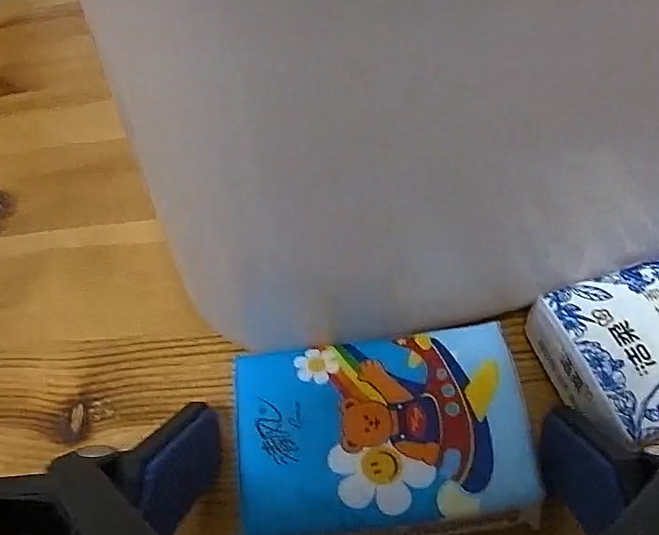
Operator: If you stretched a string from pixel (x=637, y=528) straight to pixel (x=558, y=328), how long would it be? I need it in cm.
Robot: ~9 centimetres
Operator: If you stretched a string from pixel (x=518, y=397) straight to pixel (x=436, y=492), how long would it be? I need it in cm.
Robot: ~3 centimetres
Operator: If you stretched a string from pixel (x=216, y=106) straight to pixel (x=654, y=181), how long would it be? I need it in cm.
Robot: ~10 centimetres
